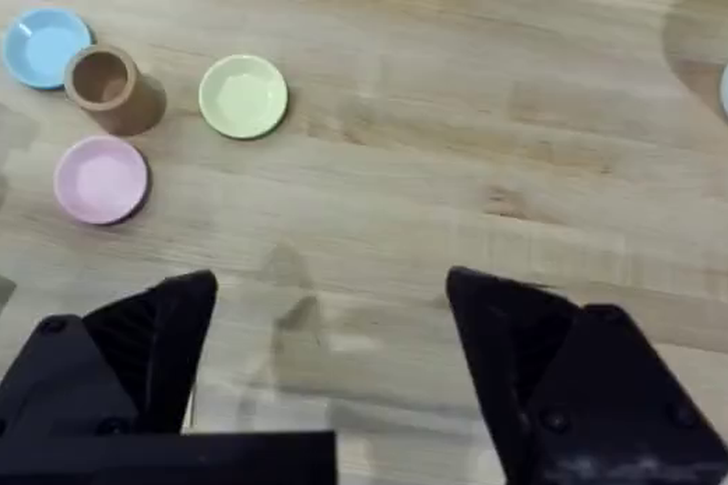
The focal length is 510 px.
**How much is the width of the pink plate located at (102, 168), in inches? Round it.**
The pink plate located at (102, 168) is approximately 3 in in width.

